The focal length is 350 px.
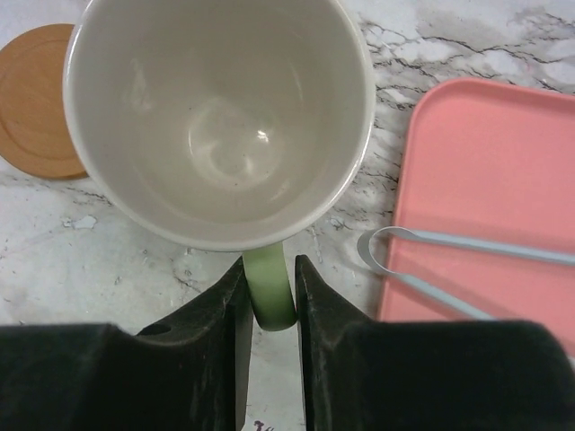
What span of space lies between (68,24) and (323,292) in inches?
8.54

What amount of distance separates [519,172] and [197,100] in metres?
0.183

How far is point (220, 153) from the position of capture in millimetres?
150

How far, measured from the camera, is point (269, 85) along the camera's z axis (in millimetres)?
138

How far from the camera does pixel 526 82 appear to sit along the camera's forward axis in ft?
0.688

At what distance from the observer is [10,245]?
19.6cm

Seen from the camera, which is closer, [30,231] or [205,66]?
[205,66]

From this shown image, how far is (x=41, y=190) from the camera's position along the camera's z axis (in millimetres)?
199

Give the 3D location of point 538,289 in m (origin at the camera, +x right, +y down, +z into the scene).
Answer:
(0.140, 0.040, 0.197)

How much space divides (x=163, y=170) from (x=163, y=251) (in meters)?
0.092

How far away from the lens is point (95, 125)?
0.309 feet

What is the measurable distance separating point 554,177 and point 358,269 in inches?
5.01

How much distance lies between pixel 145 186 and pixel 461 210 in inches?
6.68

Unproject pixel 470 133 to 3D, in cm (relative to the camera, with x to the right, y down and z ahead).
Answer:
(10.4, -4.9, 20.3)

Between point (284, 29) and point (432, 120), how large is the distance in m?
0.123

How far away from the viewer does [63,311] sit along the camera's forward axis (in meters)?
0.194

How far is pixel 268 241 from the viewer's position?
9.5 cm

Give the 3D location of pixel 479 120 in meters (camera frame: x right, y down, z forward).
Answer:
(0.110, -0.057, 0.203)

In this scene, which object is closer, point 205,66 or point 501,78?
point 205,66

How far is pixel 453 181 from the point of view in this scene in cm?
20.1

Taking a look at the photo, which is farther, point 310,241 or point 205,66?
point 310,241
